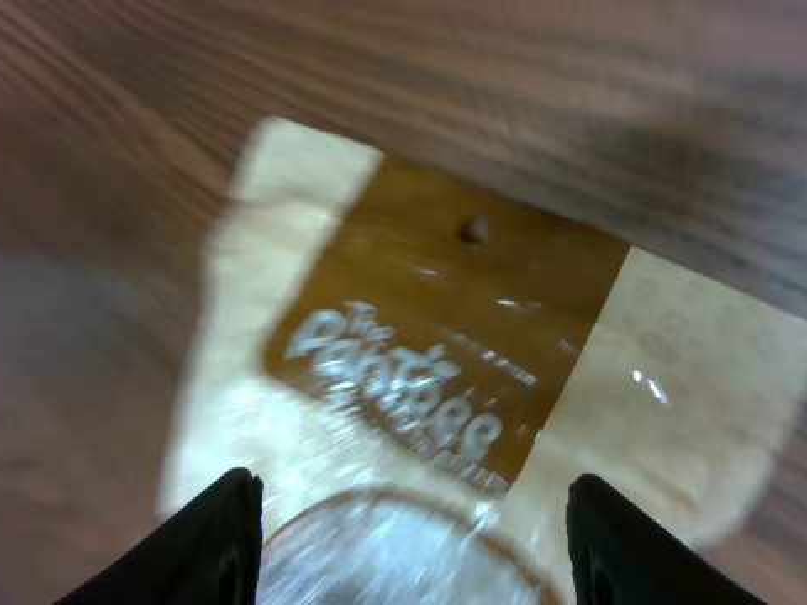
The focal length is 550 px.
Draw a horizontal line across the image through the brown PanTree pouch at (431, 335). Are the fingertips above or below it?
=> below
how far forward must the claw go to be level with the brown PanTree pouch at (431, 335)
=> 1.6 in
